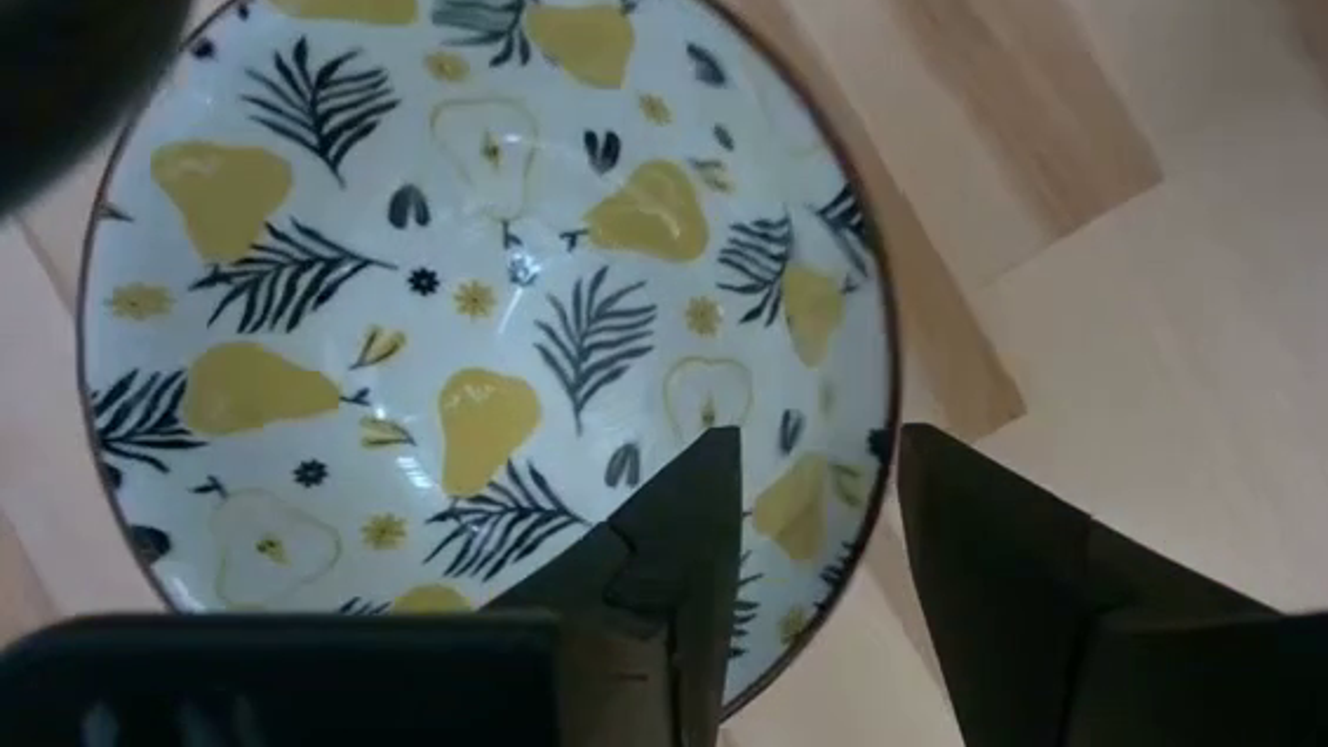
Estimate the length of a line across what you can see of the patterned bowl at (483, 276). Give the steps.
Actual size ≈ 12.2 cm
Opposite edges: (92, 209), (902, 379)
Size in the image = √((902 - 92)² + (379 - 209)²) = 828 px
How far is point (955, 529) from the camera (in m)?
0.09
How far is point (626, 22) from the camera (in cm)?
10.9
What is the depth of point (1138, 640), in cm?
5.3
